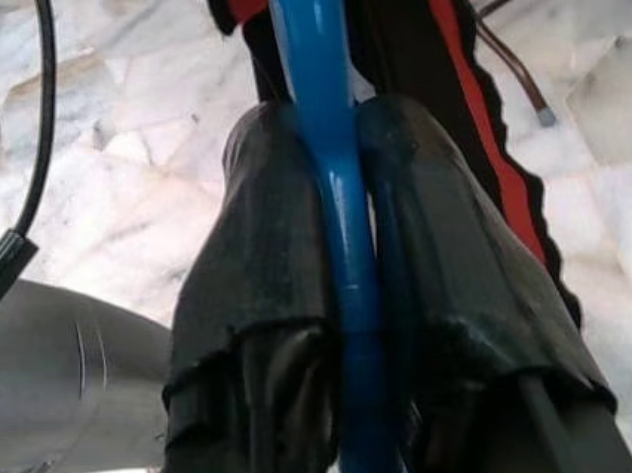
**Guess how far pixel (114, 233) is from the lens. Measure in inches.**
44.1 inches.

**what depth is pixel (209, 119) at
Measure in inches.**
49.6 inches.

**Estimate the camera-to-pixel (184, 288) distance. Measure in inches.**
2.8 inches.

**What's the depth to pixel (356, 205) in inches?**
2.9 inches.

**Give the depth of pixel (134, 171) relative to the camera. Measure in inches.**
48.0 inches.

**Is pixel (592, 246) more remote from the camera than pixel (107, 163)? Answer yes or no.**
No.

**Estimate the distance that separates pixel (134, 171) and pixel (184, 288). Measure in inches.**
47.8 inches.

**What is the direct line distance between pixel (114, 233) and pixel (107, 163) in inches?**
8.4 inches.

